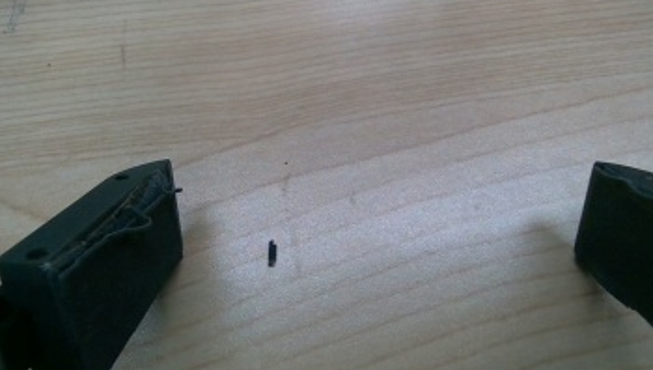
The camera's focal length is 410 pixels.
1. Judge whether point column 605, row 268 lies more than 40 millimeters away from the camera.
yes
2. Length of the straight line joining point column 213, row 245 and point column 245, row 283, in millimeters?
12 millimeters
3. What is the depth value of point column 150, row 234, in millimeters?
75 millimeters
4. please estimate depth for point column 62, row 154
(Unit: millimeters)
110 millimeters
